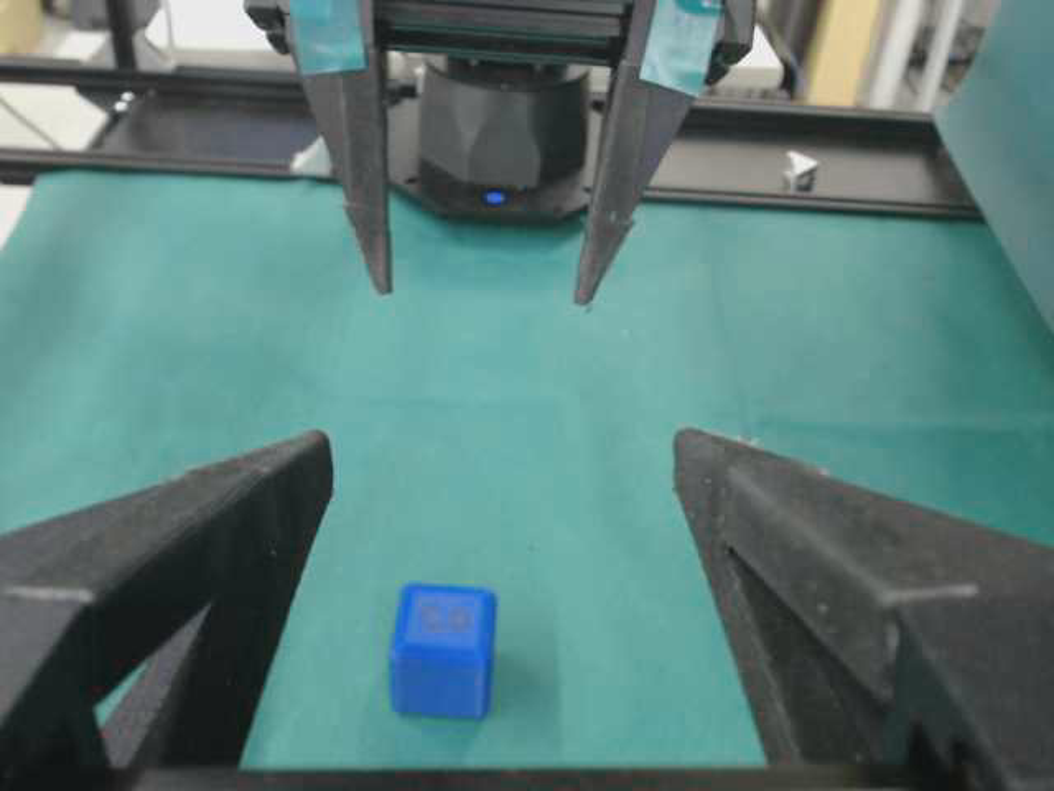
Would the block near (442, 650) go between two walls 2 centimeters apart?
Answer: No.
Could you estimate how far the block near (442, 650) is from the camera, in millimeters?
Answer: About 404 millimeters.
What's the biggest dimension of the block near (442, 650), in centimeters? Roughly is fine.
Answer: About 5 centimeters.
